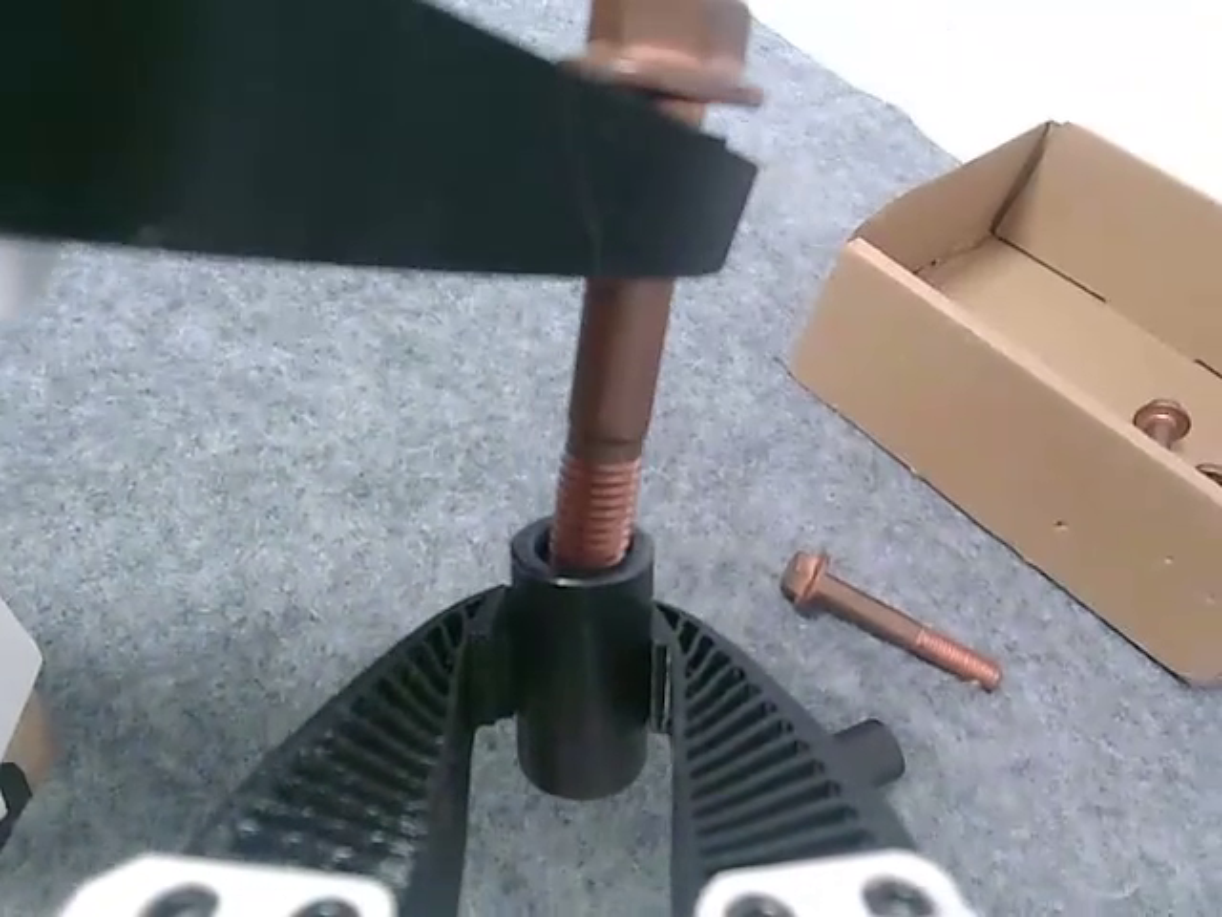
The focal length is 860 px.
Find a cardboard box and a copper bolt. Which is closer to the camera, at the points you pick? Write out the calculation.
Cardboard box: at (1012, 287), depth ≈ 42.6 cm
Copper bolt: at (808, 583), depth ≈ 27.6 cm
Depths: 27.6 < 42.6
Answer: copper bolt
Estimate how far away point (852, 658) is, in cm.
27.9
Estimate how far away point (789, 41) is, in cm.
56.4
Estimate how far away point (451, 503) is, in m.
0.286
